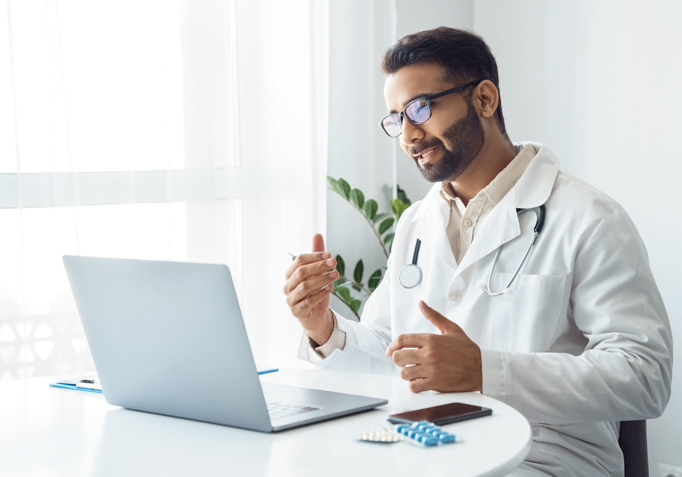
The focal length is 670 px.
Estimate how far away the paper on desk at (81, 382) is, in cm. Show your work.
Opposite edges: (56, 377), (100, 382)
Actual size ≈ 9.2 cm
Size in the image = √((100 - 56)² + (382 - 377)²) = 44 px
Depth = focal length × actual size / size in the image = 670 × 9.2 / 44 = 140.1 cm
